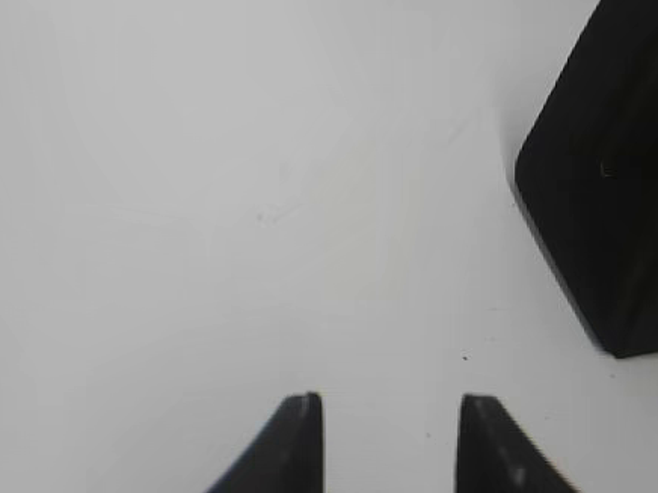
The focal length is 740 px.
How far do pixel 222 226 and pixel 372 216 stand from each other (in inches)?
3.86

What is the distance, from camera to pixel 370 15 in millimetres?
666

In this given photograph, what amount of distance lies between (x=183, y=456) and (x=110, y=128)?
0.831 feet

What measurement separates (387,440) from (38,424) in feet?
0.579

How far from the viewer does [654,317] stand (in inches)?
15.99

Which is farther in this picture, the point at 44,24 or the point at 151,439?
the point at 44,24

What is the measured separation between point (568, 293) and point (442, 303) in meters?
0.082

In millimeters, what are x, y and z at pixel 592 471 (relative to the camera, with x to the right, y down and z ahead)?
(138, 118, 381)

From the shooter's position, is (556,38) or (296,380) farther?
(556,38)

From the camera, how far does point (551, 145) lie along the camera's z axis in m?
0.472

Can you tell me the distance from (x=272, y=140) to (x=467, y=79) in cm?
18.4

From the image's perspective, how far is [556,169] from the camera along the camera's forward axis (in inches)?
18.38

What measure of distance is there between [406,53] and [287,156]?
6.81 inches

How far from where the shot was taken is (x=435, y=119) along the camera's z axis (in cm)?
57.1

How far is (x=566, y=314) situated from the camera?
0.451 m

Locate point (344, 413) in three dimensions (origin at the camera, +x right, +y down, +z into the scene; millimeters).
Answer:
(9, 91, 401)

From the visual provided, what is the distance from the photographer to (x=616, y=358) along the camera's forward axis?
42.9 centimetres

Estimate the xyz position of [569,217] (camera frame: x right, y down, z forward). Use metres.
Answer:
(0.151, -0.018, 0.456)

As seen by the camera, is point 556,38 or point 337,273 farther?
point 556,38

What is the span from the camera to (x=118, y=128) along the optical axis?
0.533 m

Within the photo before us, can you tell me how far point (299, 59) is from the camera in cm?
61.0
